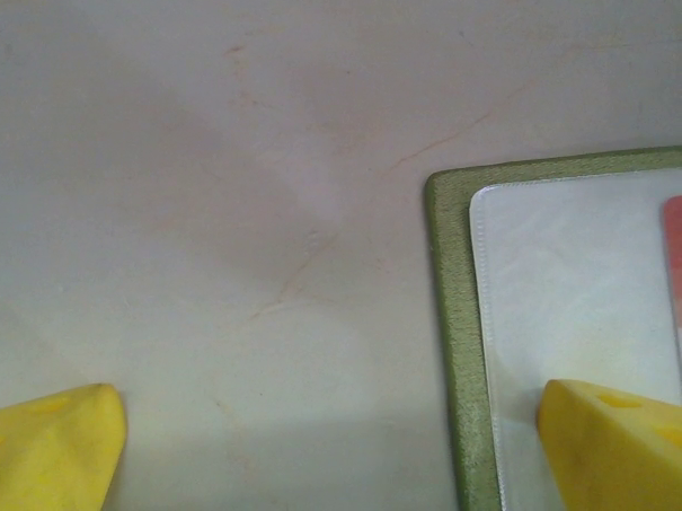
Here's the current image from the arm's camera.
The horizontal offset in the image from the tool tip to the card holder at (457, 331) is 28mm right.
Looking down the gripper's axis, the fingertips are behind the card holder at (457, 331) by 11mm.
